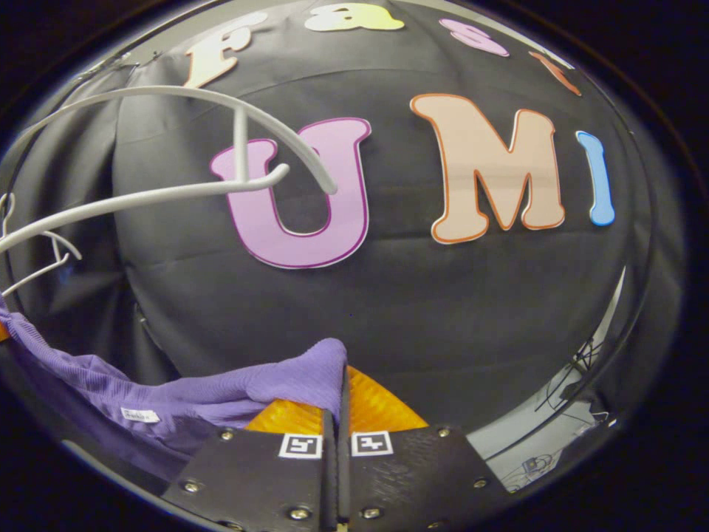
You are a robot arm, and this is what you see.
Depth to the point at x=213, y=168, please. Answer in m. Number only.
0.365
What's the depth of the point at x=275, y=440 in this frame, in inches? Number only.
2.2
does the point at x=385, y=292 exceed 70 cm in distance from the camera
Nope.
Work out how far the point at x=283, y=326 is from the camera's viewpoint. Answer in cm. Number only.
44.7
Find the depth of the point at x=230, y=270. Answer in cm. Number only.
40.1
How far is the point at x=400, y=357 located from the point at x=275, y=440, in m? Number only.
0.467
